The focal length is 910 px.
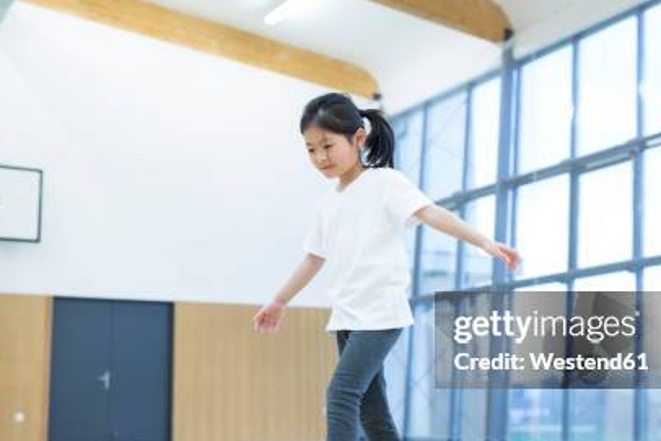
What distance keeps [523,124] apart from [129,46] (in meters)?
4.92

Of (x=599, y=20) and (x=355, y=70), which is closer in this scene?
(x=599, y=20)

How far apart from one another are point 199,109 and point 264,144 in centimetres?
101

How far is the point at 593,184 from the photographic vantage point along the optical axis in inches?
380

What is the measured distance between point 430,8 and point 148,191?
13.3 ft

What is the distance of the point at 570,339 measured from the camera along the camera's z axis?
32.2ft

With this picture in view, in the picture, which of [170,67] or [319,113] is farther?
[170,67]

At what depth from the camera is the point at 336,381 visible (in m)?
2.39

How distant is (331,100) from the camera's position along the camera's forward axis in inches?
96.8

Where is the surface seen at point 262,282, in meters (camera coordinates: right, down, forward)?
(-0.89, 0.81, 11.99)

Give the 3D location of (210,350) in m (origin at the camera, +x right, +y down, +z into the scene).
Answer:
(-1.51, 1.65, 11.57)

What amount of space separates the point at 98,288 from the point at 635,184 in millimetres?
6158

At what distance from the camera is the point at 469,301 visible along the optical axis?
11.0 metres

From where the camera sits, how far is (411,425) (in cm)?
1169

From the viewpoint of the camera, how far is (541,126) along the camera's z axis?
10.4m

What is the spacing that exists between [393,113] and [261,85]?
194 cm

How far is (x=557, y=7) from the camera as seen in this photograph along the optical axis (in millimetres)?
10406

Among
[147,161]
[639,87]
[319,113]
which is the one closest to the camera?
[319,113]

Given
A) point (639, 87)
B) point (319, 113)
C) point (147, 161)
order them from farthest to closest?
1. point (147, 161)
2. point (639, 87)
3. point (319, 113)

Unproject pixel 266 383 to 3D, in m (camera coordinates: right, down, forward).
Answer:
(-0.84, 2.13, 11.96)

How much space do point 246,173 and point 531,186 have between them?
379 centimetres

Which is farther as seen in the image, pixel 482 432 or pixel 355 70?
pixel 355 70

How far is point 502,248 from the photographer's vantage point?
2416 mm
